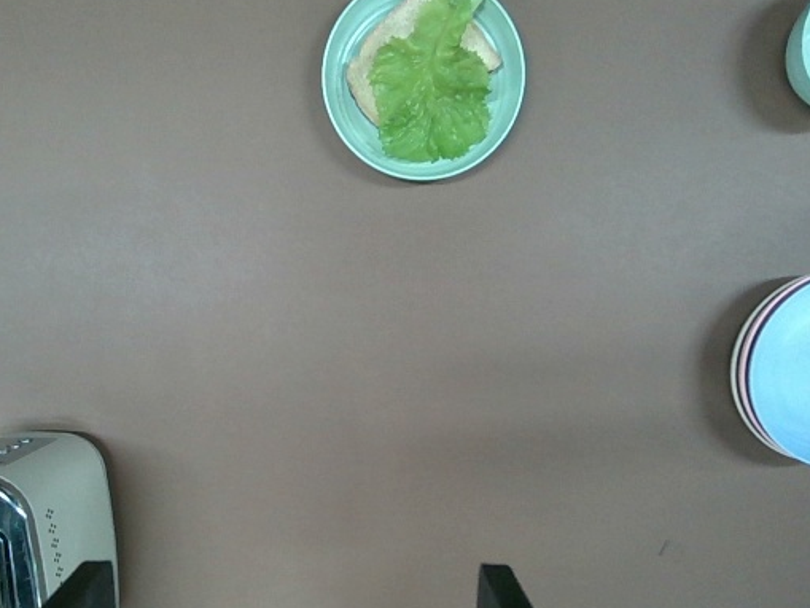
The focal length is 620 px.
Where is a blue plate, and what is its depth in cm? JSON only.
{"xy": [807, 370], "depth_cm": 62.9}
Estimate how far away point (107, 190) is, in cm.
63.3
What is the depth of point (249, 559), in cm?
67.4
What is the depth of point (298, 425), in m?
0.66
